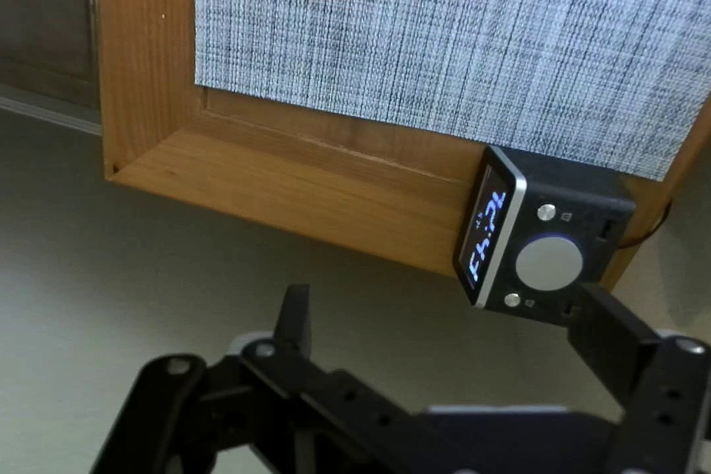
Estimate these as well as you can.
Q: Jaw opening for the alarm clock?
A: About 3.8 inches
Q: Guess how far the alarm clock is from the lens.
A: About 11.3 inches
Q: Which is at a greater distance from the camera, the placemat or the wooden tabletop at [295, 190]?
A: The wooden tabletop
